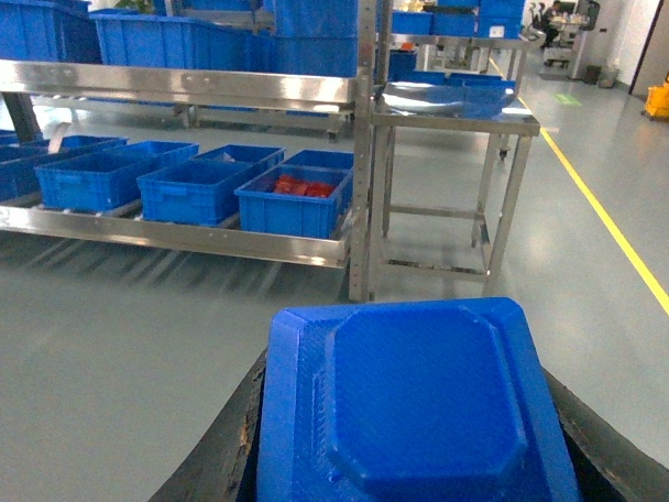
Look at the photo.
**Question:** Quick one: depth of the spot at pixel [315, 221]? Reply in plain English.
**Answer:** Roughly 1.57 m.

**Question:** The spot at pixel [278, 168] to the spot at pixel [46, 69], how far? Reply in plain English.
**Answer:** It's about 0.88 m.

**Question:** Given 1 m, is the spot at pixel [278, 168] nearer the camera than that? Write 1 for yes and 0 for no.
**Answer:** 0

**Question:** Is the spot at pixel [46, 69] further back in the scene than the spot at pixel [211, 457]? Write 1 for yes and 0 for no.
**Answer:** 1

**Question:** Determine whether the spot at pixel [483, 242] or the spot at pixel [423, 397] is closer to the camera. Reply in plain English.
**Answer:** Closer: the spot at pixel [423, 397]

